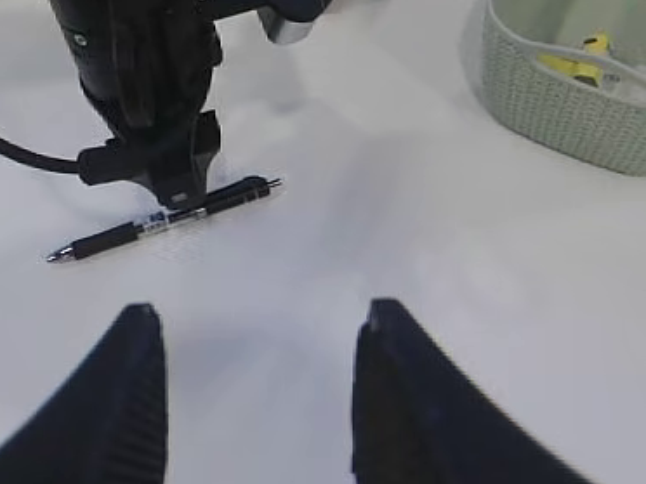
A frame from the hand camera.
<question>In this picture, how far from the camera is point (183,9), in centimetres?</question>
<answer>36.3 centimetres</answer>
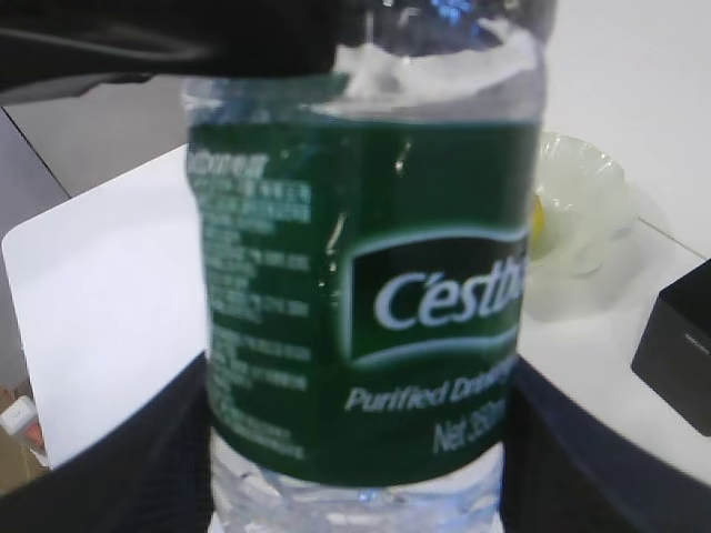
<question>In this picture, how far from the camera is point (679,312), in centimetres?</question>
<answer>37.4 centimetres</answer>
